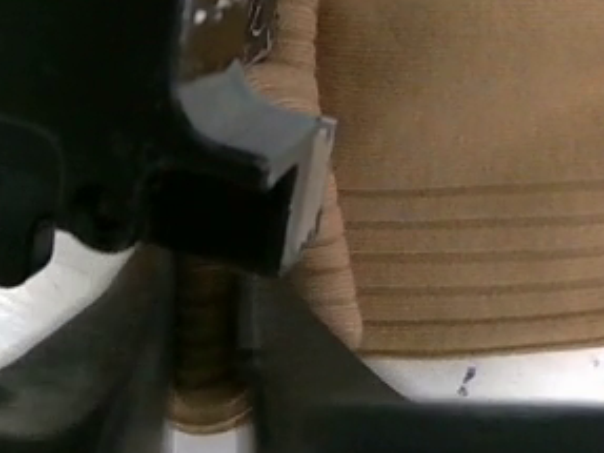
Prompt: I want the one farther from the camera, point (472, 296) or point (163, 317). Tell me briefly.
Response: Point (472, 296) lies farther out.

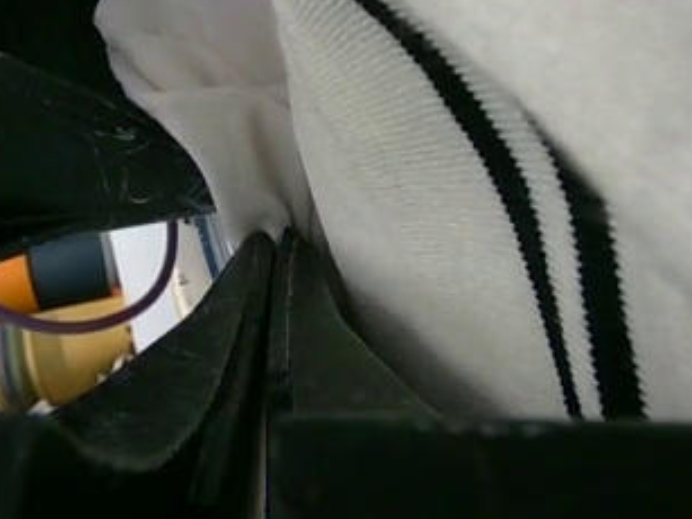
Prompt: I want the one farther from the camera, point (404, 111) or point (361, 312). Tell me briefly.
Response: Point (361, 312) lies farther out.

